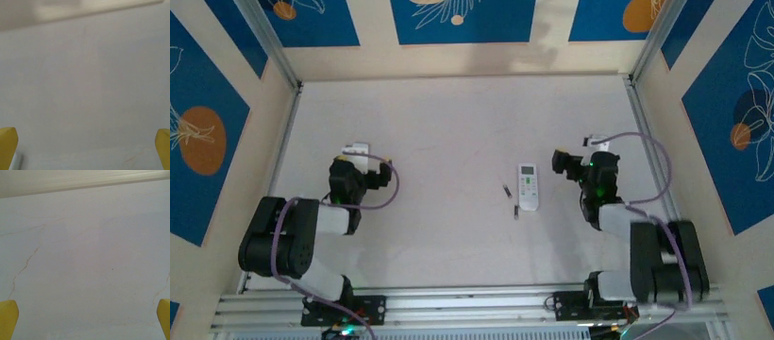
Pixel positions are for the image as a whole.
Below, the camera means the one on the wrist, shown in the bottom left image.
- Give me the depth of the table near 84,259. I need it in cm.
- about 21.3 cm
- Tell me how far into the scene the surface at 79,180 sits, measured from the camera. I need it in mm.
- about 392 mm
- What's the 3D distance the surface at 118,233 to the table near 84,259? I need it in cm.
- about 8.1 cm
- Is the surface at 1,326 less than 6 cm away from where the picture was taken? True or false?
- false
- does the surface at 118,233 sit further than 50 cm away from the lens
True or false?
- false
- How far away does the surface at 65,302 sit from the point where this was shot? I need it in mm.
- about 168 mm
